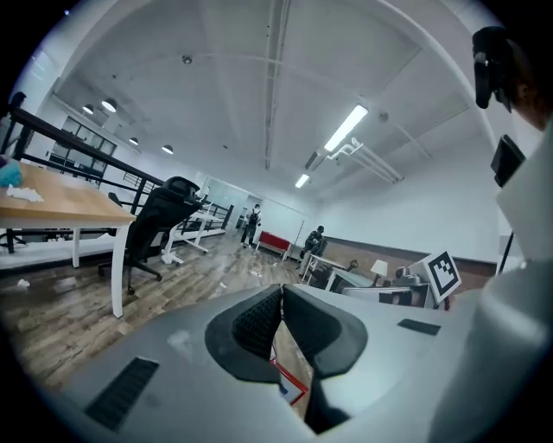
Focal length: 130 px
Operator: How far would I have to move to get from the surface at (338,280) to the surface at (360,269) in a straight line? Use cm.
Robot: ~57.4 cm
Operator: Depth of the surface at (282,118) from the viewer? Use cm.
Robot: ~259.7 cm
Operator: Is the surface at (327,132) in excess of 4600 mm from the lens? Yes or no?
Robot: no
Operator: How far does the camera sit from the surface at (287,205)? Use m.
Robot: ~5.233 m
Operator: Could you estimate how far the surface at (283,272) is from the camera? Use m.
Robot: ~3.300 m
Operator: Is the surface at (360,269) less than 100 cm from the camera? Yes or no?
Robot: no
